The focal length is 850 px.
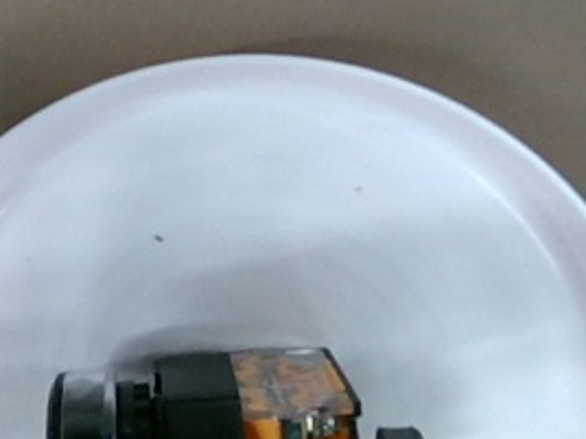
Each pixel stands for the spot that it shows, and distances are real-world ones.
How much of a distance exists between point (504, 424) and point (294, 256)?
0.221 ft

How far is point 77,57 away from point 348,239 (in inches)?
3.05

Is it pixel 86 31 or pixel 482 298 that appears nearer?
pixel 86 31

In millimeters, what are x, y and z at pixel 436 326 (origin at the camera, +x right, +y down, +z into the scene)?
(34, 25, 214)

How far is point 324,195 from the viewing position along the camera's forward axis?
20.2cm

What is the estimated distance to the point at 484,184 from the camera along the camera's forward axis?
0.20 meters

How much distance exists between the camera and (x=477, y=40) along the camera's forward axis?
0.641 ft

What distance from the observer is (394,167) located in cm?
19.9

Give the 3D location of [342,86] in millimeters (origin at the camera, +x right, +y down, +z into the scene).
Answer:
(10, -29, 185)

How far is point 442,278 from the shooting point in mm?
210

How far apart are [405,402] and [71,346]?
8.5 cm

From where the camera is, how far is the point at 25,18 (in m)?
0.19

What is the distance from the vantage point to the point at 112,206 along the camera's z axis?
20.1cm

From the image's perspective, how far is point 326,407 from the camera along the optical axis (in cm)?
18.6

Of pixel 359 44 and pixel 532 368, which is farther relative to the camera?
pixel 532 368

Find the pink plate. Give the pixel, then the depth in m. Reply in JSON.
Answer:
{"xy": [265, 180], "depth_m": 0.200}

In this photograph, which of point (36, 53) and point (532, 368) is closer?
point (36, 53)

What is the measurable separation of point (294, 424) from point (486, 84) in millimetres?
88
